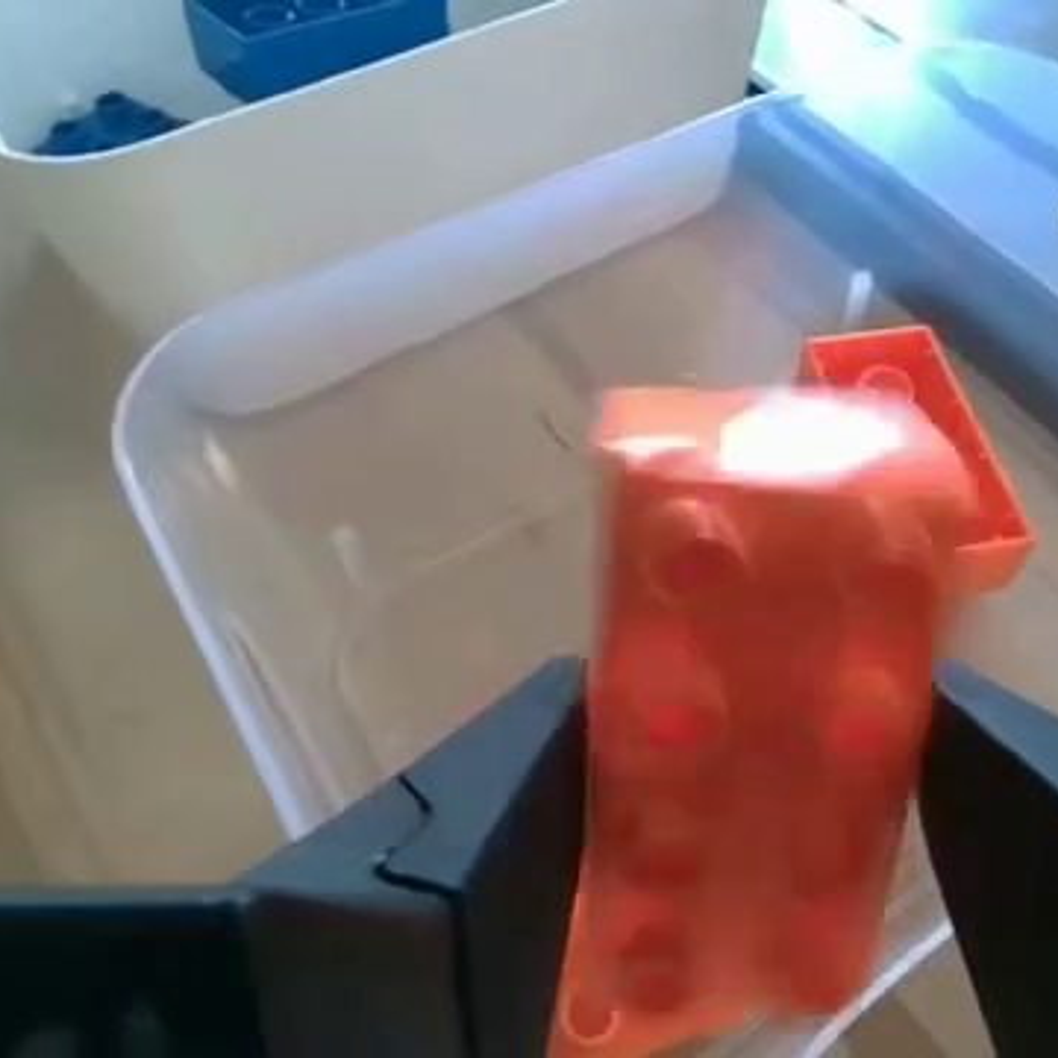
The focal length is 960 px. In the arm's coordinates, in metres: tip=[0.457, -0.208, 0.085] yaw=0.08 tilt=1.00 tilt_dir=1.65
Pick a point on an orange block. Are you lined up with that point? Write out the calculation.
Orange block: pixel (756, 706)
Going straight down, the gripper lands at: (762, 692)
Error right in the picture ~ -0.003 m
Error up in the picture ~ -0.011 m
Picture right, in the arm's axes = (cos(yaw), sin(yaw)) = (cos(0.08), sin(0.08)) = (0.997, 0.080)
Picture up, in the arm's axes = (-sin(yaw), cos(yaw)) = (-0.080, 0.997)
Move = error right * picture right + error up * picture up = -0.003 * (0.997, 0.080) + (-0.011) * (-0.080, 0.997) = (-0.002, -0.011) m
New position = tip + move = (0.457, -0.208) + (-0.002, -0.011) = (0.455, -0.219) m
Length of the move = sqrt((-0.002)**2 + (-0.011)**2) = 0.011 m
Lined up (within 0.02 m)? 0.011 < 0.02, so yes
